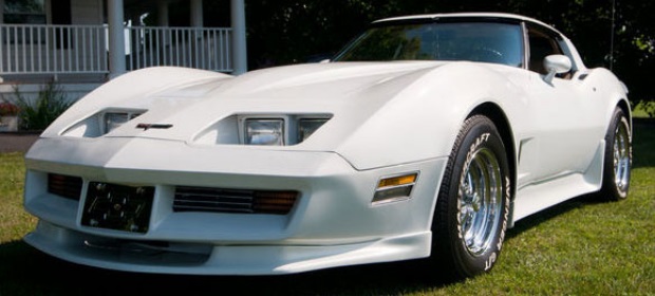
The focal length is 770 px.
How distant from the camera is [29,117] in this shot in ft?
33.7

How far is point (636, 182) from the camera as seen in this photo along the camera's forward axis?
665 cm

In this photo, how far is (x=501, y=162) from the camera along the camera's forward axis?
3.56 m

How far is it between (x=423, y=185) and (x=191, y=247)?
917 millimetres

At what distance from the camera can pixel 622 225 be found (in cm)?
465

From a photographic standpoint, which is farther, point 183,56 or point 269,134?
point 183,56

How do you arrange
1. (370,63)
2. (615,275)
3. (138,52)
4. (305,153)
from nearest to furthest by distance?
1. (305,153)
2. (615,275)
3. (370,63)
4. (138,52)

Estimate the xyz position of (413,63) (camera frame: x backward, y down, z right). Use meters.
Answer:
(-3.94, -0.43, 0.44)

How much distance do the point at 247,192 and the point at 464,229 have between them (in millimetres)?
1078

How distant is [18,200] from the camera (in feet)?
18.7

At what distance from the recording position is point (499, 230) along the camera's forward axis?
3.58m

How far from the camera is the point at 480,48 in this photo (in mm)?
4422

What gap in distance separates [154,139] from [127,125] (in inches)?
11.9

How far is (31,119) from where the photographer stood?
33.7ft

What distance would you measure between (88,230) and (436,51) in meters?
2.33

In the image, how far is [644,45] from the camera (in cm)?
1574

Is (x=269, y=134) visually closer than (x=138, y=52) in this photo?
Yes

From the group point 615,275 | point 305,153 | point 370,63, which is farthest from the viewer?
point 370,63

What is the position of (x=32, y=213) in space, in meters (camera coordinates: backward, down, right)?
(-3.37, 0.28, -1.29)

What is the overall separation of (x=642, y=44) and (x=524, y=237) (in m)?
12.9

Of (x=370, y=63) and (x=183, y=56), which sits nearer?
(x=370, y=63)

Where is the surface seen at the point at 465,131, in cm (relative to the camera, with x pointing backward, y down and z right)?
(-323, -7, 58)

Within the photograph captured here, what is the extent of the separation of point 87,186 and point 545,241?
8.00 feet
